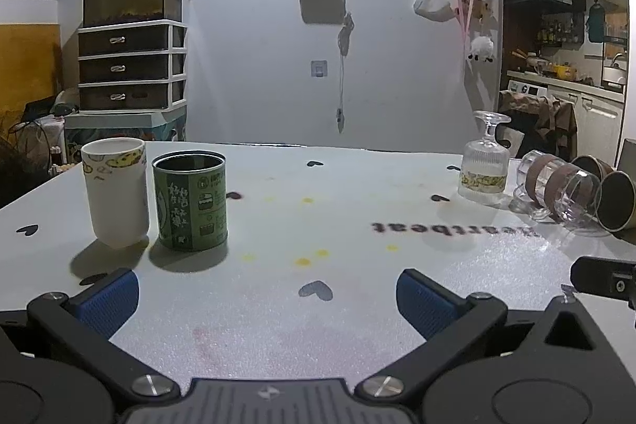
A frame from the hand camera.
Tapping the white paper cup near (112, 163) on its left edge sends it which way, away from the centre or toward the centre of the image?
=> toward the centre
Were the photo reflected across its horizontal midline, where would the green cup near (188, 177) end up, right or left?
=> left
